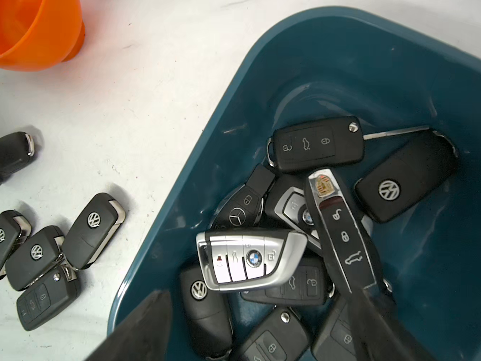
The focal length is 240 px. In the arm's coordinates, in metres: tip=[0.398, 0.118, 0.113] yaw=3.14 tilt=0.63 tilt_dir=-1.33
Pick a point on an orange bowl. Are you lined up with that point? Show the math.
Orange bowl: at (11, 9)
Going straight down, the gripper lands at: (275, 264)
Gap right in the image ≈ -0.259 m
Gap up in the image ≈ 0.213 m
Image right, in the arm's axes = (cos(yaw), sin(yaw)) = (cos(3.14), sin(3.14)) = (-1.000, 0.002)
Image up, in the arm's axes = (-sin(yaw), cos(yaw)) = (-0.002, -1.000)
Move = gap right × image right + gap up × image up = -0.259 × (-1.000, 0.002) + 0.213 × (-0.002, -1.000) = (0.259, -0.214) m
Goal = tip + move = (0.398, 0.118) + (0.259, -0.214) = (0.657, -0.096) m
Distance to move = √(0.259² + (-0.214)²) = 0.336 m
Lined up (within 0.02 m)? 0.336 ≥ 0.02, so no
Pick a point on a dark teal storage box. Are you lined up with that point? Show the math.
Dark teal storage box: at (480, 102)
Going straight down, the gripper lands at: (275, 264)
Gap right in the image ≈ 0.112 m
Gap up in the image ≈ 0.087 m
Image right, in the arm's axes = (cos(yaw), sin(yaw)) = (cos(3.14), sin(3.14)) = (-1.000, 0.002)
Image up, in the arm's axes = (-sin(yaw), cos(yaw)) = (-0.002, -1.000)
Move = gap right × image right + gap up × image up = 0.112 × (-1.000, 0.002) + 0.087 × (-0.002, -1.000) = (-0.112, -0.087) m
Goal = tip + move = (0.398, 0.118) + (-0.112, -0.087) = (0.286, 0.031) m
Distance to move = √((-0.112)² + (-0.087)²) = 0.142 m
Lined up (within 0.02 m)? 0.142 ≥ 0.02, so no
